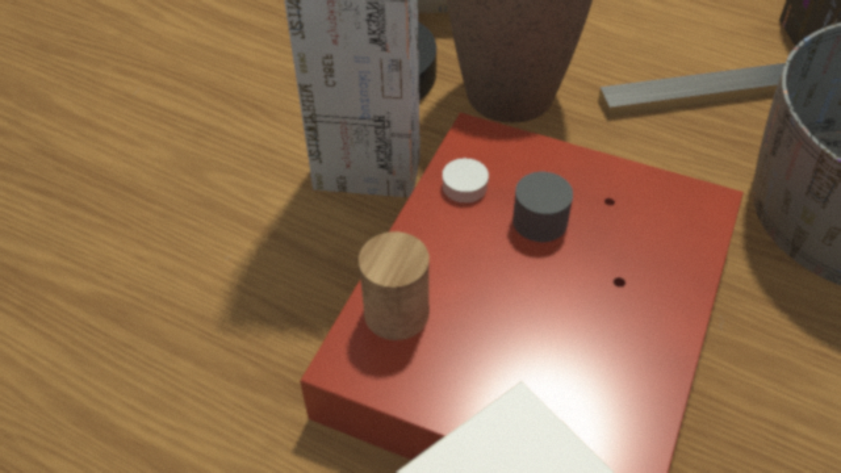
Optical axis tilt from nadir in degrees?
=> 40 degrees.
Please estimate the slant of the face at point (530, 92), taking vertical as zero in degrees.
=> 12 degrees.
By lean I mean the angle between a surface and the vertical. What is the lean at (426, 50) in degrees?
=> 90 degrees.
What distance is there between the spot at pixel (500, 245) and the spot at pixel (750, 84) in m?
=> 0.204 m.
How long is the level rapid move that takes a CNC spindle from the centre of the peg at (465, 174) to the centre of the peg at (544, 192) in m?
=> 0.040 m.
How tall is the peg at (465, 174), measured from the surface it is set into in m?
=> 0.008 m.
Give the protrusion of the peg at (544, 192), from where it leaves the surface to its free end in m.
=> 0.019 m.
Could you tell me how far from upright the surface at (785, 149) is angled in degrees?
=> 3 degrees.
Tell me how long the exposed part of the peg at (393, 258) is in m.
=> 0.036 m.
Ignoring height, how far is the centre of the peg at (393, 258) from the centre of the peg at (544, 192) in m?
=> 0.082 m.
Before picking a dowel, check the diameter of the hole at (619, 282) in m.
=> 0.005 m.
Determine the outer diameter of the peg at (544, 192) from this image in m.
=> 0.025 m.
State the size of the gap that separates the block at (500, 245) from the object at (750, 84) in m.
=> 0.060 m.
